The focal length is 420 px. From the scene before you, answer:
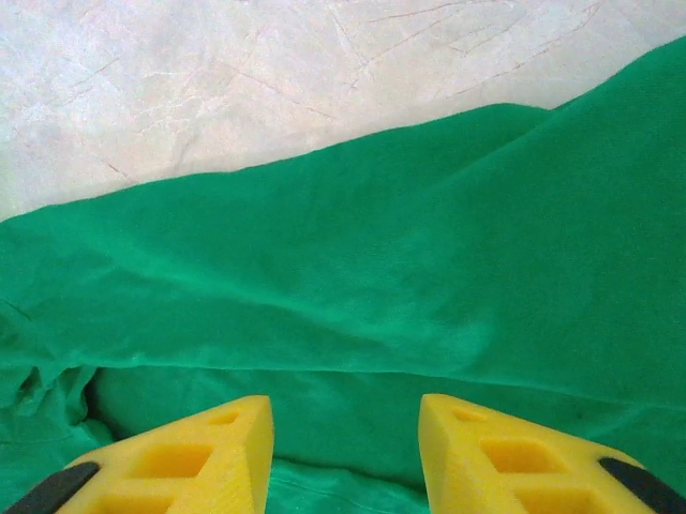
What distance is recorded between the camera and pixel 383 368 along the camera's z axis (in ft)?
0.567

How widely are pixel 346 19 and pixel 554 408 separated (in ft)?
0.560

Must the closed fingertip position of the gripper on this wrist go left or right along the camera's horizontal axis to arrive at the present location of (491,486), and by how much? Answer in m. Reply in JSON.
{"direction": "right", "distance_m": 0.019}

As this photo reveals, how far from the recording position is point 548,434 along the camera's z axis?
7.0 cm

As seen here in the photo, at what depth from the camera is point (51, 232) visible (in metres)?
0.259

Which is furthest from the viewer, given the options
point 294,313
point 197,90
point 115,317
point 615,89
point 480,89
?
point 115,317

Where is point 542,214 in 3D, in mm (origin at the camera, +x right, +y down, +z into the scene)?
(67, -14, 138)

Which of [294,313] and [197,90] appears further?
[197,90]

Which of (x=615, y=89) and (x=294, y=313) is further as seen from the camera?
(x=294, y=313)

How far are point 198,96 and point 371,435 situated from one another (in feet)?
0.599

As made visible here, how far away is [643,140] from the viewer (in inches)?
4.92

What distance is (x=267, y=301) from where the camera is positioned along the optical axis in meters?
0.193

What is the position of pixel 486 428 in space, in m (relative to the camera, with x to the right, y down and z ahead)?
(0.026, 0.030, 0.073)

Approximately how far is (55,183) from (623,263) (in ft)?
1.032

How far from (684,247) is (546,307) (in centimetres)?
4.2

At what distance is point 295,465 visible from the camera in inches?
7.73

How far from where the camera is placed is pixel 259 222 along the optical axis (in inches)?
7.59

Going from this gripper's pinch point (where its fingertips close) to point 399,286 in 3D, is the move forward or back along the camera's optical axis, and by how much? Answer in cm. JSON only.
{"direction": "forward", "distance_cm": 6.7}

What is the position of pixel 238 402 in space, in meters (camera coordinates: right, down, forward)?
(-0.020, 0.029, 0.086)

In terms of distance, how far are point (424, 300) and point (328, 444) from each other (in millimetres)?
85

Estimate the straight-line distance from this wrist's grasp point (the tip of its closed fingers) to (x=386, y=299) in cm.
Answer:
7.4

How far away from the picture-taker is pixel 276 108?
0.193 m

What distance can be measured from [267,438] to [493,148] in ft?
0.394

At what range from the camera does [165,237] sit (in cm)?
21.5

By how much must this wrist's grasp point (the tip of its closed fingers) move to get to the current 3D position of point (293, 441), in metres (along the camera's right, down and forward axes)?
(-0.023, 0.051, 0.104)

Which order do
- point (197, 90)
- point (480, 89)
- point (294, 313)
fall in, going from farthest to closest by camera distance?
point (197, 90)
point (294, 313)
point (480, 89)

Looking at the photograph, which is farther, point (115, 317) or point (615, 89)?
point (115, 317)
